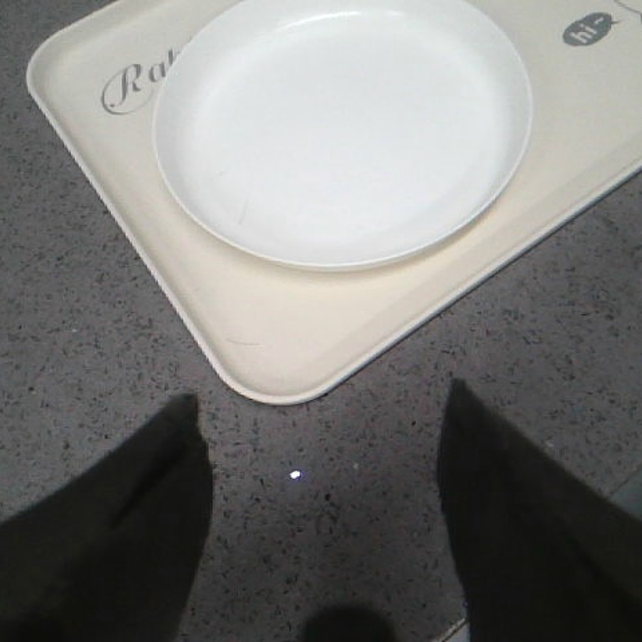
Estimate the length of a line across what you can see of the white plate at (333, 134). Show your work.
Real size ≈ 17.8 cm
Edges: (154, 135), (527, 135)
Size in pixels = 527 - 154 = 373 px
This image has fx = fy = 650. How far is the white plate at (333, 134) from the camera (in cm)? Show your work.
Depth = focal length * real size / size in pixels = 650 * 17.8 / 373 = 31.0 cm
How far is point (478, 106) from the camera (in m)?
0.329
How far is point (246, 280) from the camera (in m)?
0.301
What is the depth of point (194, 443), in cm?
10.7
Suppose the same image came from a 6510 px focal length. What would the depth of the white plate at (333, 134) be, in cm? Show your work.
Depth = focal length * real size / size in pixels = 6510 * 17.8 / 373 = 310.7 cm
